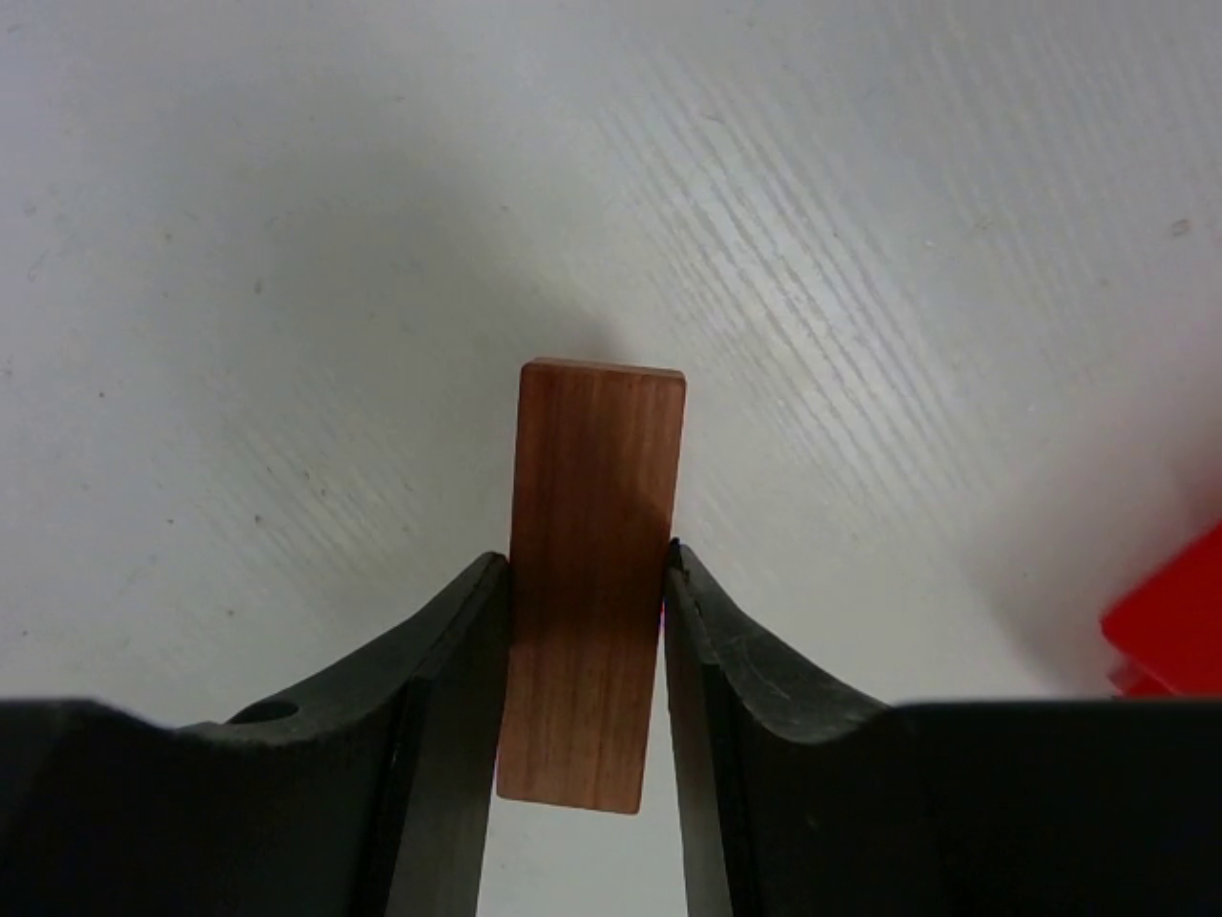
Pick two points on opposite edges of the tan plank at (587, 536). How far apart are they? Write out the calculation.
Actual span ≈ 8.9 cm
Edge pixels: (561, 804), (605, 365)
Span in pixels = √((605 - 561)² + (804 - 365)²) = 441 px
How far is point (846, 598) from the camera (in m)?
0.20
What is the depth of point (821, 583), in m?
0.20
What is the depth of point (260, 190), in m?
0.16
